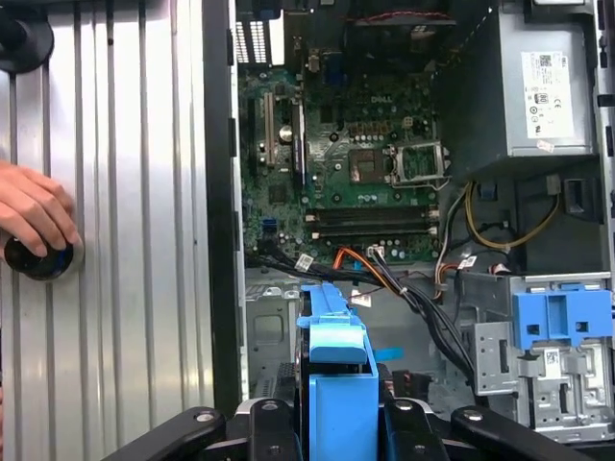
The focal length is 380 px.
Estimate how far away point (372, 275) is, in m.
0.413
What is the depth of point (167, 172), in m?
0.473
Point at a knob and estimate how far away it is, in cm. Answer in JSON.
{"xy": [38, 260], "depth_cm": 41.1}
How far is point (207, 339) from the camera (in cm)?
46.6
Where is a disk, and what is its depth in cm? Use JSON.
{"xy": [338, 376], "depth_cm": 11.8}
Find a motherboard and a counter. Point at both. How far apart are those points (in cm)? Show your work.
Motherboard: pixel (365, 155), depth ≈ 46.4 cm
Counter: pixel (135, 192), depth ≈ 47.0 cm
Gap in the image plane ≈ 28.6 cm
Depth gap = 47.0 - 46.4 = 0.6 cm
Distance = √(gap in the image plane² + depth gap²) = √(28.6² + 0.6²) = 28.6 cm
